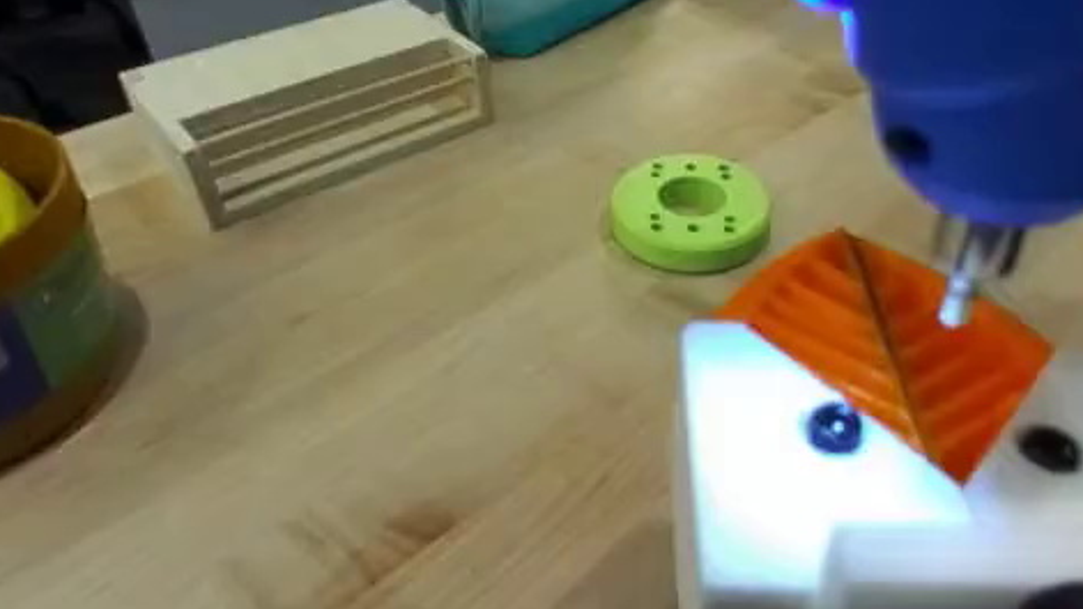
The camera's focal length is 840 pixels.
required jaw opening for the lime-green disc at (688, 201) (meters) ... 0.09
